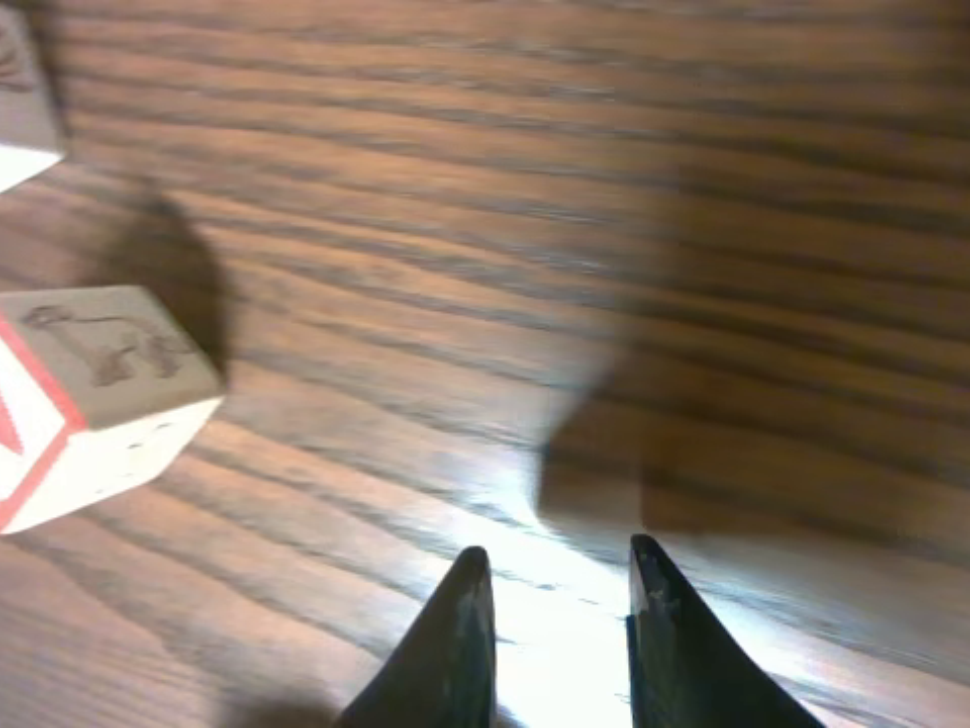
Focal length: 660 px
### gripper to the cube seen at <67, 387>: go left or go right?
Left

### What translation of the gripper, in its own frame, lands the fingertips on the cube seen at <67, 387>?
7.3 cm left, then 2.6 cm up, then 1.7 cm forward

